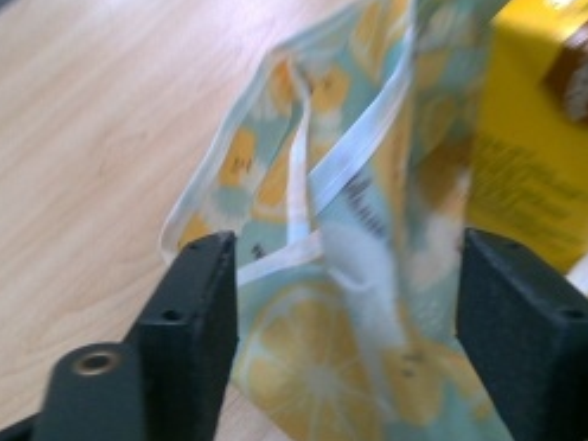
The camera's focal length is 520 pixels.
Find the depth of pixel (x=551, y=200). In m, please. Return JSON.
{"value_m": 0.145}
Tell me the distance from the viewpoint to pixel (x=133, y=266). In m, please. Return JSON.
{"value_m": 0.229}
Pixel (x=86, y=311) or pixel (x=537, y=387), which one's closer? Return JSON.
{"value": "pixel (x=537, y=387)"}
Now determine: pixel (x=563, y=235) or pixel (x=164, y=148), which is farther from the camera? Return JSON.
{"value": "pixel (x=164, y=148)"}
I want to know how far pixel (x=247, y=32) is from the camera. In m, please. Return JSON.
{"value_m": 0.297}
